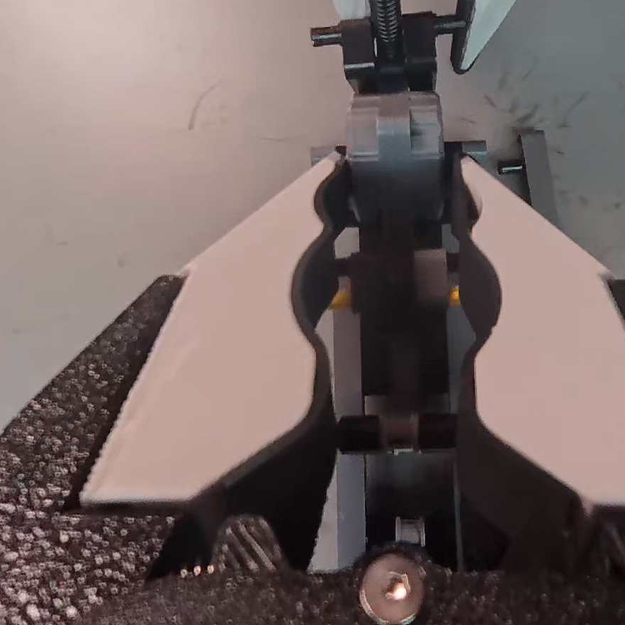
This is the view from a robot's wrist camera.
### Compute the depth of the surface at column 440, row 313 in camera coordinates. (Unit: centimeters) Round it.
about 13 centimeters

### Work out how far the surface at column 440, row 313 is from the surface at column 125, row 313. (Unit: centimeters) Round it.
about 7 centimeters

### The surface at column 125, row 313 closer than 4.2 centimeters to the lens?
no

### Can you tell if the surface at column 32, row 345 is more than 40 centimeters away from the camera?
no

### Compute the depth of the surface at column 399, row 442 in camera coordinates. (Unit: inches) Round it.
about 5 inches

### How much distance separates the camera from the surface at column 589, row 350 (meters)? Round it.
about 0.08 meters

